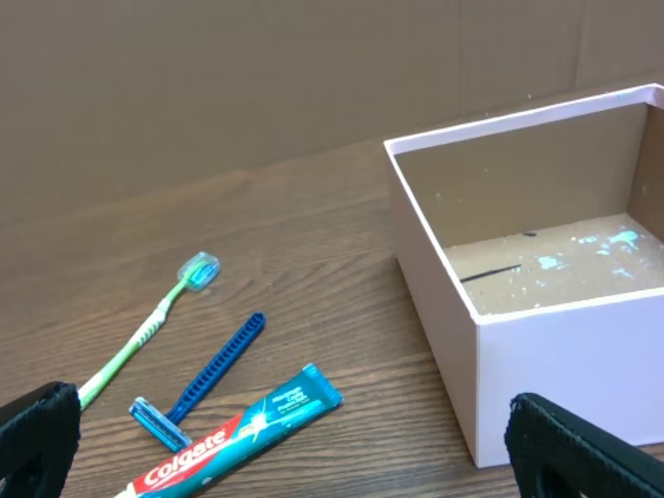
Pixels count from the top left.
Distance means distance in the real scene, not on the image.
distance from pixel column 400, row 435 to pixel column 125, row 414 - 18.1 centimeters.
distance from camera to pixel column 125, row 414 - 28.9 centimeters.
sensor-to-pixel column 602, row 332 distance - 18.1 centimeters.
